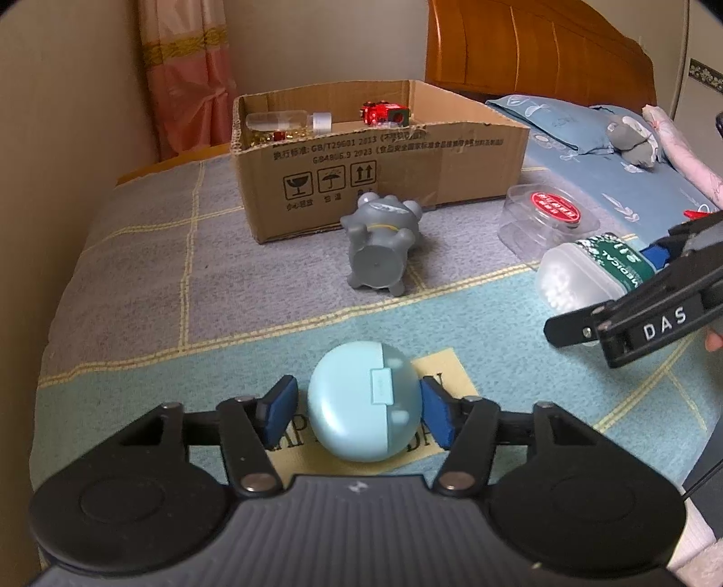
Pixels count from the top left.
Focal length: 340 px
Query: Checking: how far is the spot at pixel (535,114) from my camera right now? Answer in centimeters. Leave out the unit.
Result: 86.0
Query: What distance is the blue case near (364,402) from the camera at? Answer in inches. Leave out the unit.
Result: 5.2
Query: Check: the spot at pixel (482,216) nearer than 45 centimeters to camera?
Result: yes
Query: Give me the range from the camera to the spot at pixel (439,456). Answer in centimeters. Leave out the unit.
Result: 13.9
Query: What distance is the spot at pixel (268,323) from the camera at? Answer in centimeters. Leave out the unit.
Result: 19.5
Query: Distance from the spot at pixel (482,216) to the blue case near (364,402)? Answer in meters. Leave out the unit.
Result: 0.216
